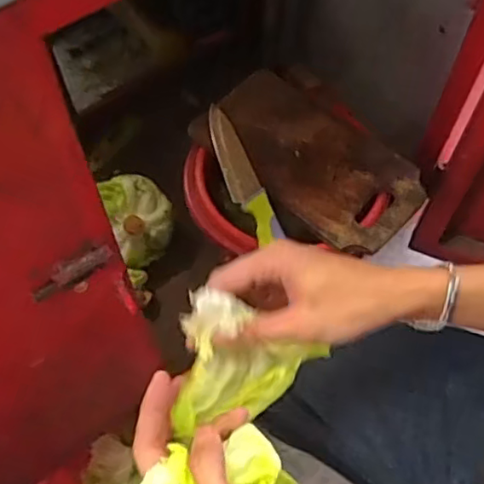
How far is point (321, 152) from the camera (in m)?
0.726
